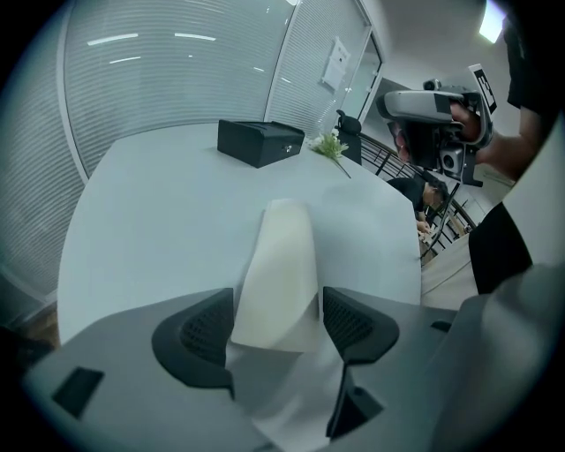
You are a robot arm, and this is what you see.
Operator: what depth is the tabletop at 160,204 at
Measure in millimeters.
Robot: 156
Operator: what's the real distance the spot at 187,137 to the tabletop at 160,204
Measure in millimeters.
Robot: 383
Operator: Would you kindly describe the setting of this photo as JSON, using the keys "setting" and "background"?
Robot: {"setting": "indoor room, possibly an office", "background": "glass partitions with blinds"}
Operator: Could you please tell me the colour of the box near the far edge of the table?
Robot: Black
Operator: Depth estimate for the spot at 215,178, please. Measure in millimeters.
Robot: 228
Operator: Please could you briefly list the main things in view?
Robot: Table, box, pale object between the gripper's jaws, white flowers, another handheld device, people, glass partitions
